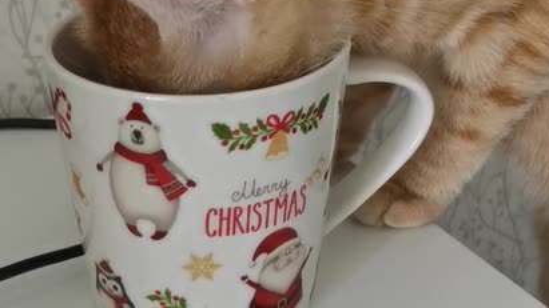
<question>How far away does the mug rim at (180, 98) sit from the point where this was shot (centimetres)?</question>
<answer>Estimated at 36.5 cm.</answer>
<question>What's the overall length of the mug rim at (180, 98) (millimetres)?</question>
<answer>That's around 95 mm.</answer>
